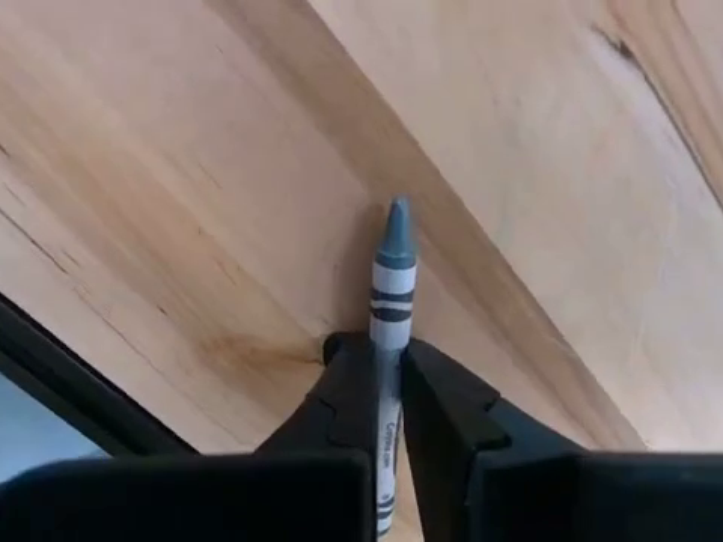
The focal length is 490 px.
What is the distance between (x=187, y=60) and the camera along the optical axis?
74 mm

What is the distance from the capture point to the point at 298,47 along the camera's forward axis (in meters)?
0.073

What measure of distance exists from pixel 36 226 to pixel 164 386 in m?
0.040

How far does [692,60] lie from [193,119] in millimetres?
77

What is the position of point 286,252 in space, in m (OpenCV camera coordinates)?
(-0.014, -0.003, 0.089)

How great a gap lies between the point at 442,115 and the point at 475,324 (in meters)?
0.040

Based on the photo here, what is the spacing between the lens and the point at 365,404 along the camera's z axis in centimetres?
7.1

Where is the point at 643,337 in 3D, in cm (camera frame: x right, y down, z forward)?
(5.3, 1.3, 9.2)

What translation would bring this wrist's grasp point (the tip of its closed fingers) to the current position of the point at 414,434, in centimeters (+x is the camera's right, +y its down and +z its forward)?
(0.1, 1.1, -2.2)

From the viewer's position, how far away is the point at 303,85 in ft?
0.242

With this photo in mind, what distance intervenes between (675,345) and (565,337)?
0.021 metres

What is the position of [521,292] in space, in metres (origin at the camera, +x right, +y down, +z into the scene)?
(0.030, 0.004, 0.091)

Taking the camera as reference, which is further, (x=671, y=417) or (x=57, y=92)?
(x=671, y=417)

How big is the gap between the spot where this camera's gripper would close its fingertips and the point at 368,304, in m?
0.021

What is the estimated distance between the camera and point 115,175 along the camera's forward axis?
0.270 feet

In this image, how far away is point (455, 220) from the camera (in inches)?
3.34

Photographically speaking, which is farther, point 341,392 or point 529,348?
point 529,348

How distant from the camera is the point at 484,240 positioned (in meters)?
0.086

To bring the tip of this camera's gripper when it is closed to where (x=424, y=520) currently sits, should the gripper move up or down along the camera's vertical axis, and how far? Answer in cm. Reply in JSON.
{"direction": "down", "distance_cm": 2.4}

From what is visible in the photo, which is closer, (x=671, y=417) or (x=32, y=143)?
(x=32, y=143)

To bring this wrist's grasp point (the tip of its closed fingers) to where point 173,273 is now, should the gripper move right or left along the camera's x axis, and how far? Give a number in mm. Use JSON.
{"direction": "left", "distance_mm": 44}

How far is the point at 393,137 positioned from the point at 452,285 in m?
0.029

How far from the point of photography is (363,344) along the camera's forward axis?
0.096 meters

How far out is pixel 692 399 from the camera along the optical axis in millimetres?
99

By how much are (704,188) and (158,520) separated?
92 mm
